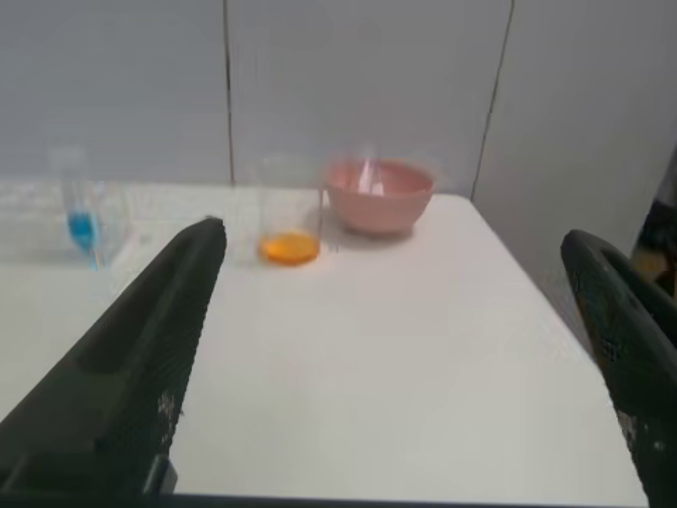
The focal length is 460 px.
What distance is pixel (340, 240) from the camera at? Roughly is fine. Roughly 60cm from the viewpoint.
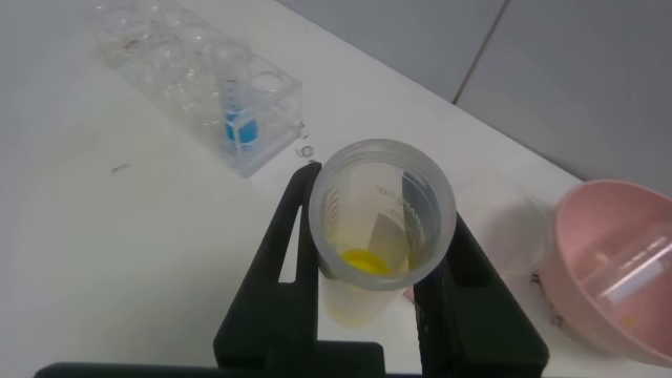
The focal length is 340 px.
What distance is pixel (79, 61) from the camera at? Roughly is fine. Roughly 41cm from the viewpoint.
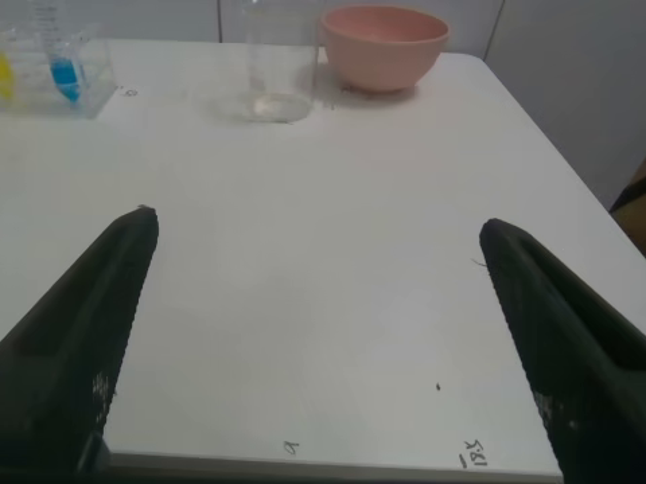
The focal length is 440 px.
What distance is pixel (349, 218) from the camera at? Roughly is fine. Roughly 36cm from the viewpoint.
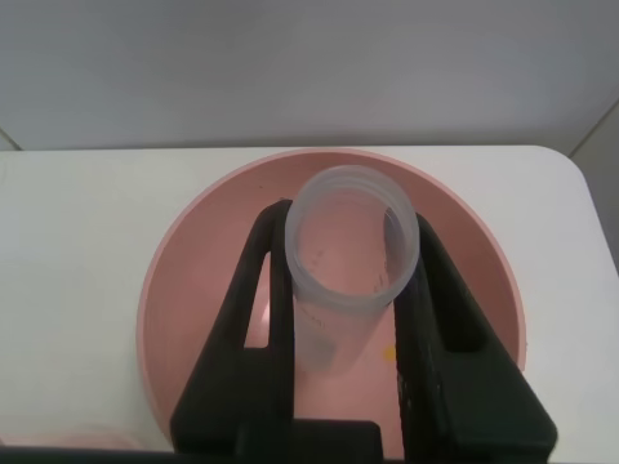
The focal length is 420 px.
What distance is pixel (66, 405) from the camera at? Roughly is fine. Roughly 22cm from the viewpoint.
